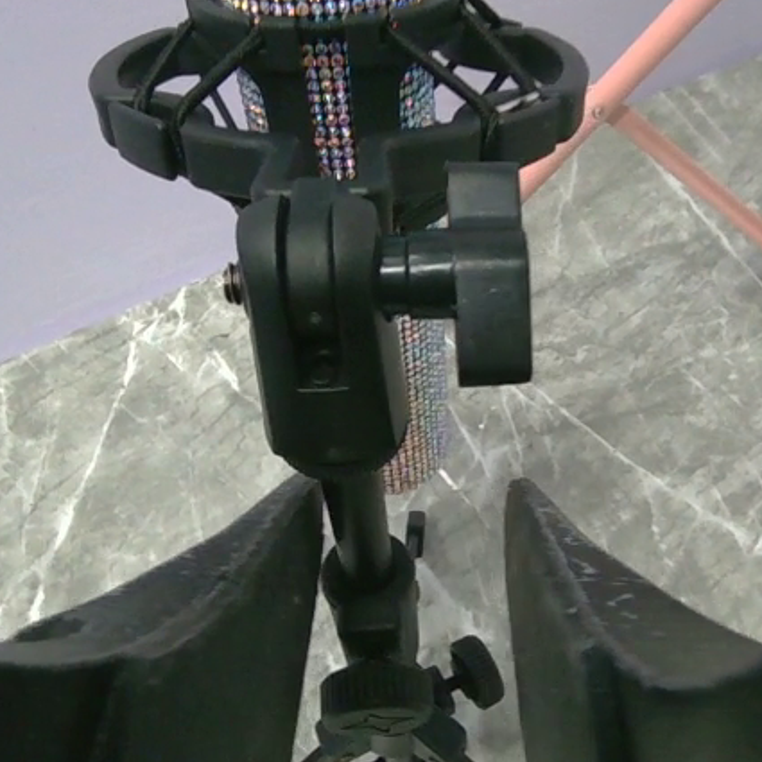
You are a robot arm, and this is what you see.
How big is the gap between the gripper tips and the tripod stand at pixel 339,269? 68 mm
